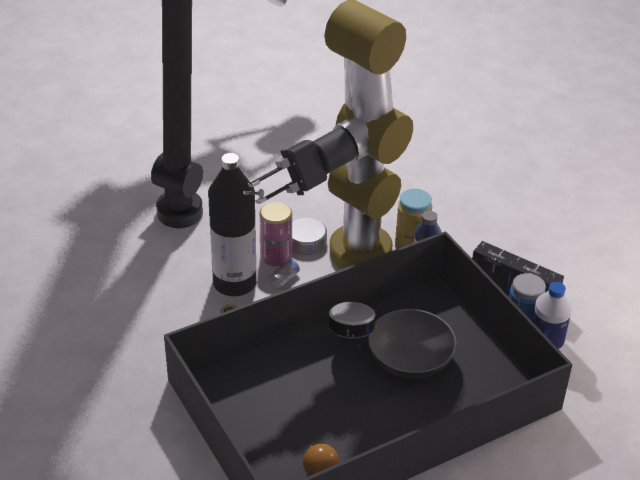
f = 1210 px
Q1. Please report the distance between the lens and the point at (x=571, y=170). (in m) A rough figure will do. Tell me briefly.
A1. Close to 2.7 m.

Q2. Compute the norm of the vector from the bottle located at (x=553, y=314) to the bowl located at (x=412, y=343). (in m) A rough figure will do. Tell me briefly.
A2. About 0.3 m.

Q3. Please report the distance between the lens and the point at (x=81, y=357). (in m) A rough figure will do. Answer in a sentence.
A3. It's about 2.3 m away.

